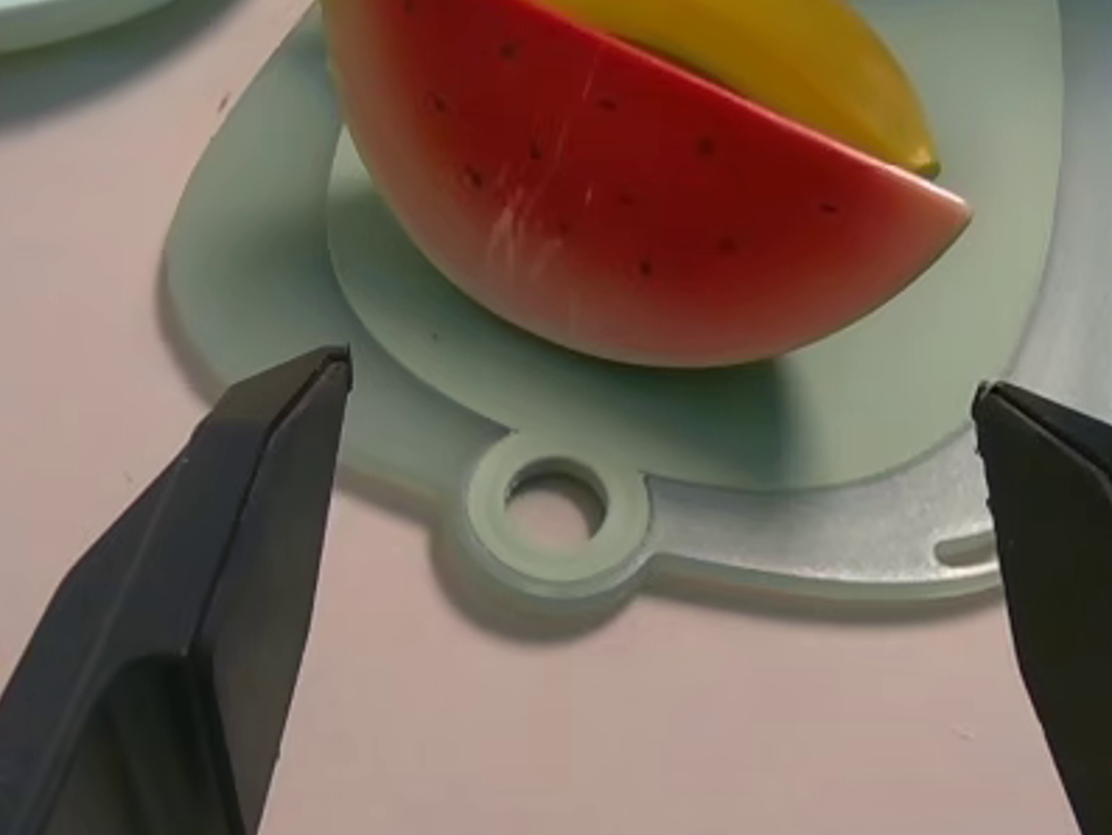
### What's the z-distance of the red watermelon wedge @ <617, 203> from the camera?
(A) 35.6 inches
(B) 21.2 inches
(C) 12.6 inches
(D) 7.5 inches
D

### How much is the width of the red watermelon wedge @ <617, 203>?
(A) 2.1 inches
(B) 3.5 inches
A

